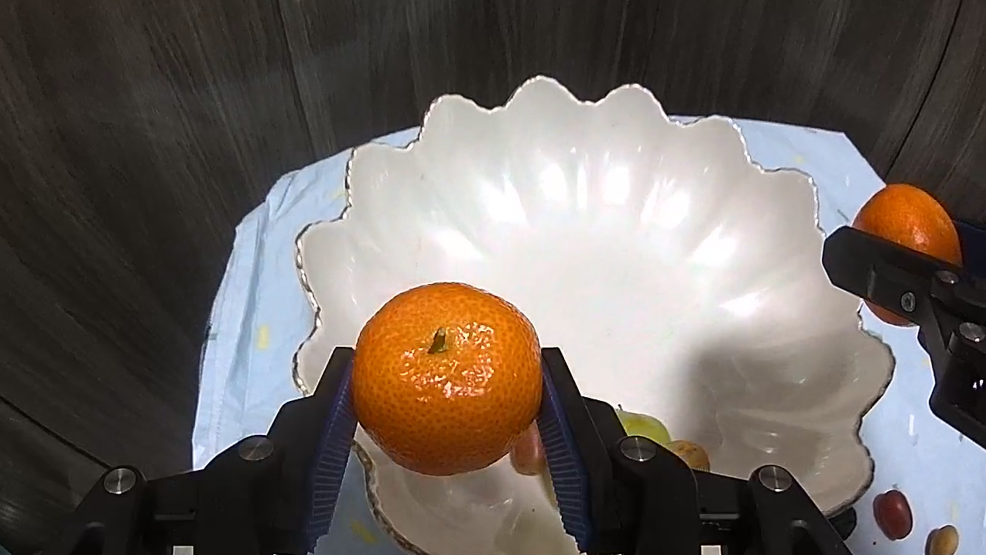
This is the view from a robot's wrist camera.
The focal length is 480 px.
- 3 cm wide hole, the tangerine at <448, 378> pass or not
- Nope.
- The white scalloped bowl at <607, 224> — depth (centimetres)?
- 28.0 cm.
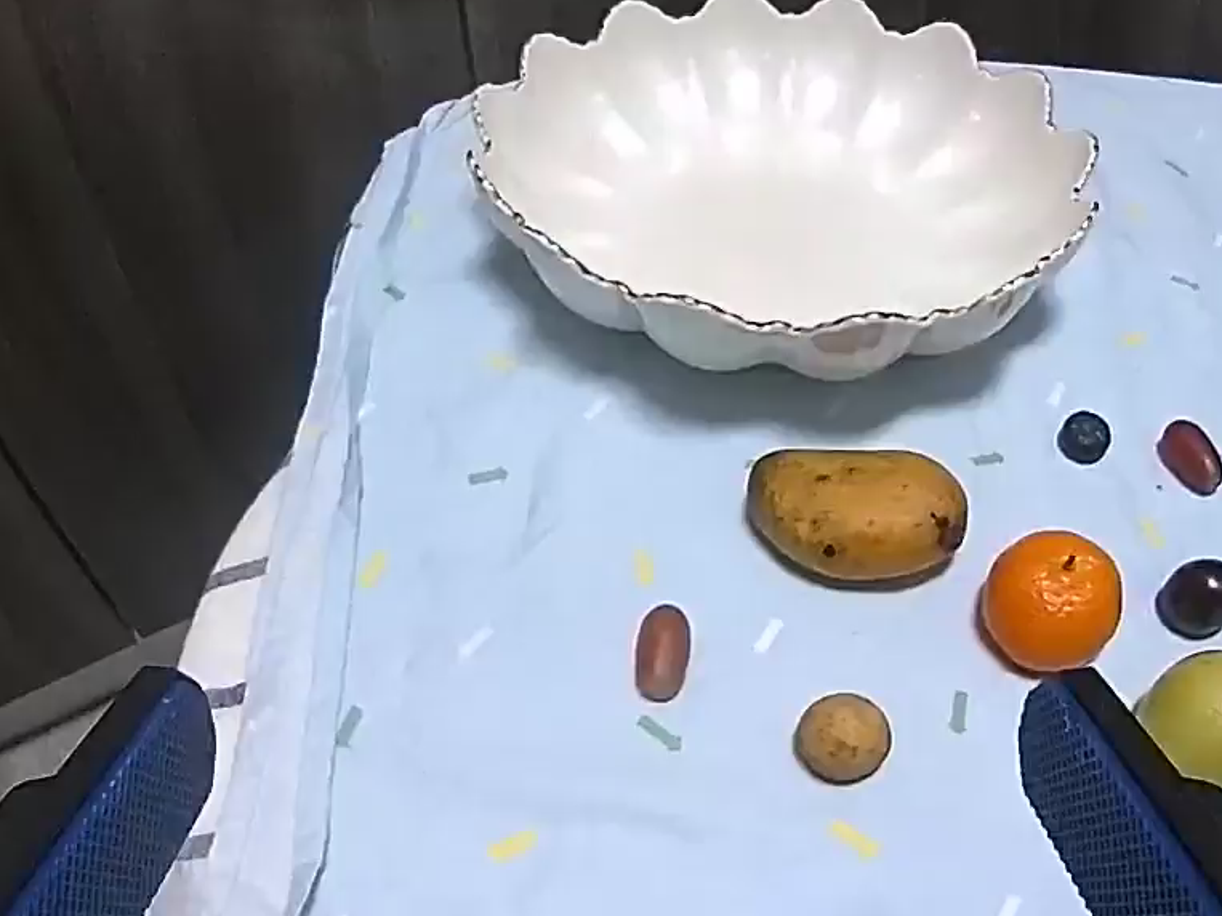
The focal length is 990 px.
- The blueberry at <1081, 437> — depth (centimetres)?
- 35.6 cm.
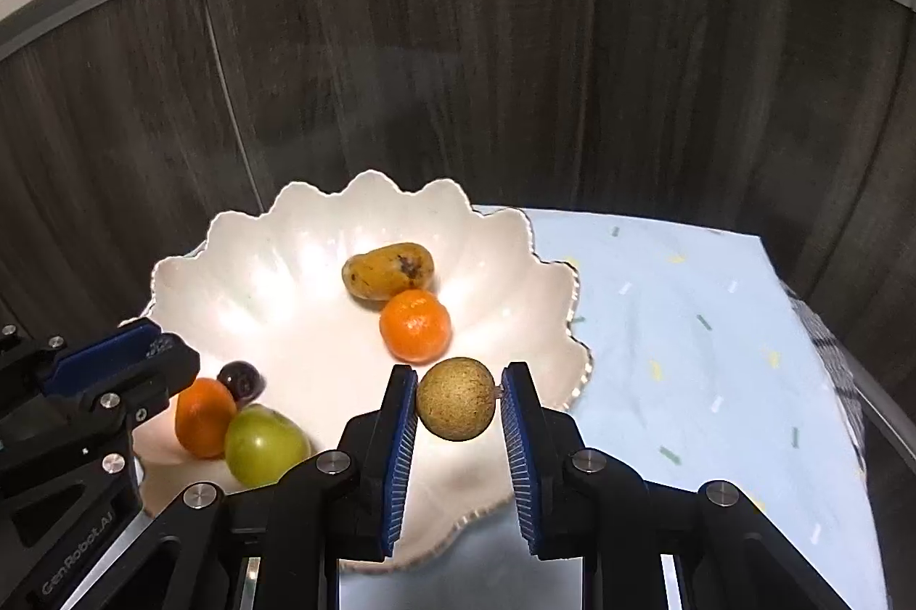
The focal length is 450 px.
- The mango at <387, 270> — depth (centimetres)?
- 28.4 cm.
